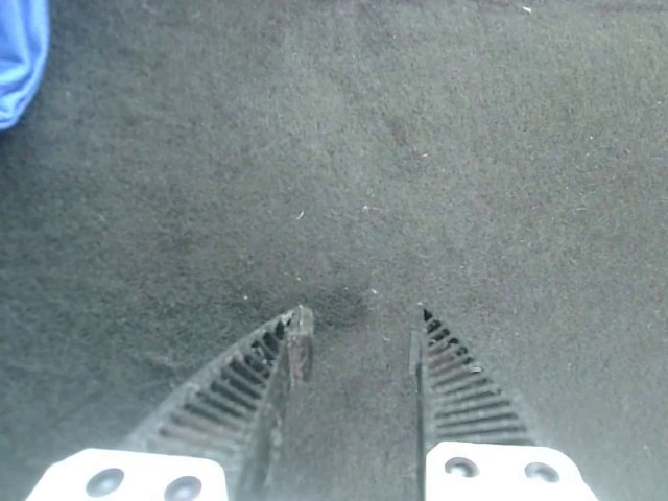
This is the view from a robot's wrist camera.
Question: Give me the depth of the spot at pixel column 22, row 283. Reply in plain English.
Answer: The camera sees the spot at pixel column 22, row 283 at a depth of 126 millimeters.

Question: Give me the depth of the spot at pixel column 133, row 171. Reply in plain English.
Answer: The camera sees the spot at pixel column 133, row 171 at a depth of 137 millimeters.

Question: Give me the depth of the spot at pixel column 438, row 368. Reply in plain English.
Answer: The camera sees the spot at pixel column 438, row 368 at a depth of 103 millimeters.

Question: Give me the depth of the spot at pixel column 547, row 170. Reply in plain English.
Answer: The camera sees the spot at pixel column 547, row 170 at a depth of 173 millimeters.

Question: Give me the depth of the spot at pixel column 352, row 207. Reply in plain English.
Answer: The camera sees the spot at pixel column 352, row 207 at a depth of 152 millimeters.

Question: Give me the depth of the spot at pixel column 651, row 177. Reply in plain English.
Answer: The camera sees the spot at pixel column 651, row 177 at a depth of 184 millimeters.

